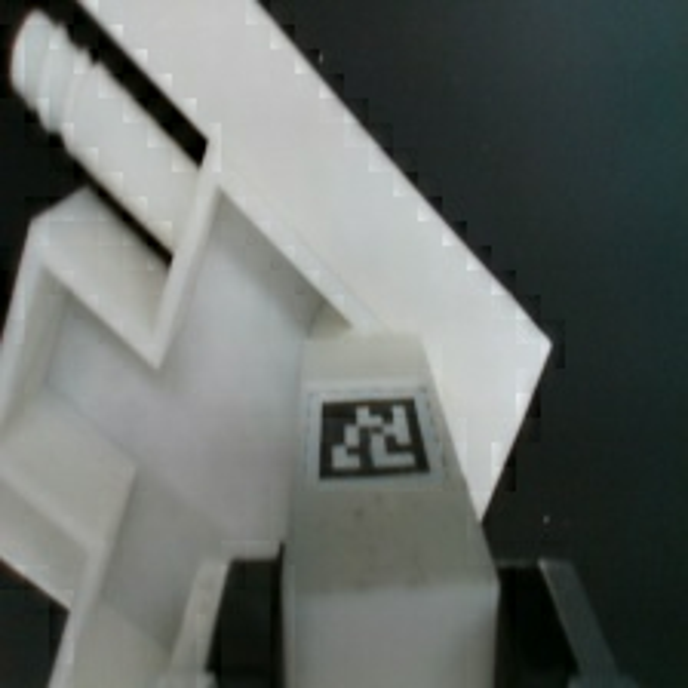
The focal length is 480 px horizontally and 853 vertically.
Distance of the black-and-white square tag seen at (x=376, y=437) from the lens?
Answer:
8.4cm.
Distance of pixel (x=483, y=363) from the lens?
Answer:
12.7cm.
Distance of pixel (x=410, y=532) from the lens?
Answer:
7.1cm.
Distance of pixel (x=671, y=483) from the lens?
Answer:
17.3cm.
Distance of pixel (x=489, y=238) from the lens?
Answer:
15.2cm.
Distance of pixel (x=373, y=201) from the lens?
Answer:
11.7cm.
